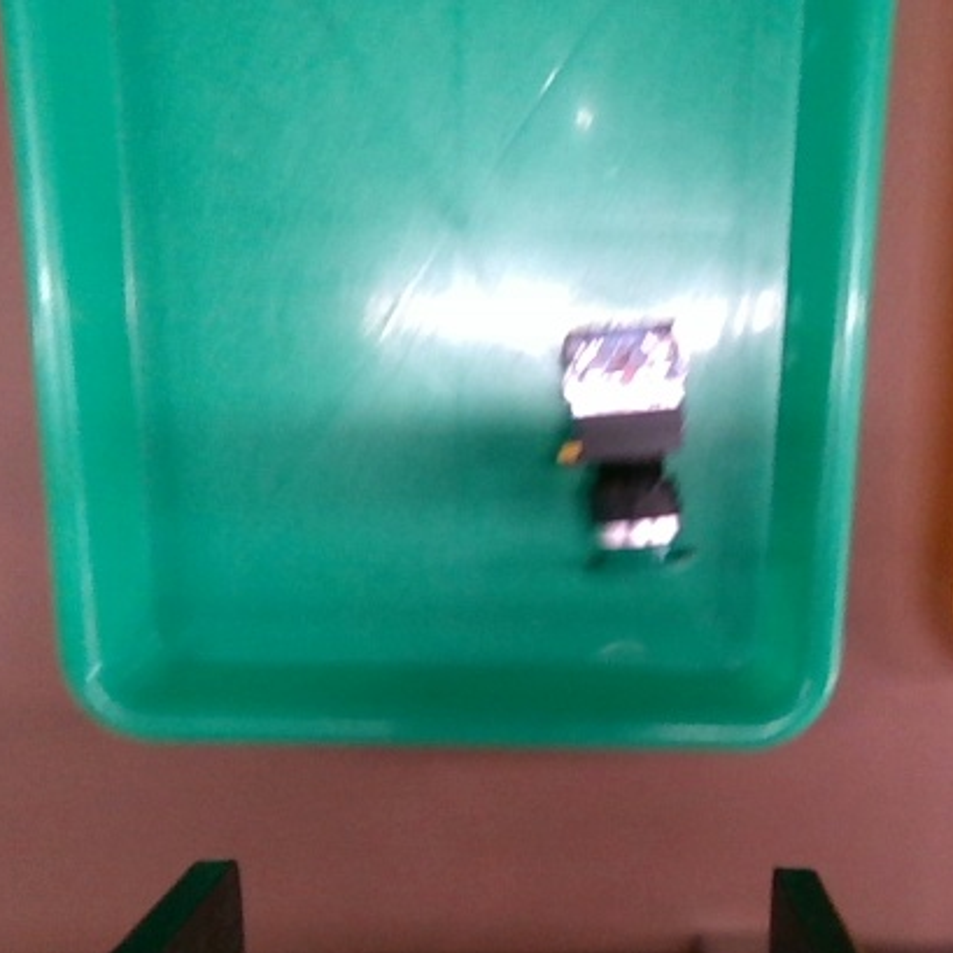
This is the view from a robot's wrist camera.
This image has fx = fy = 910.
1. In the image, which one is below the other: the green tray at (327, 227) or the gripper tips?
the gripper tips
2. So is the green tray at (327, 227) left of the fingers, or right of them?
left
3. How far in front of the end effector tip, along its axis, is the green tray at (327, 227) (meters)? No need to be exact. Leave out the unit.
0.14
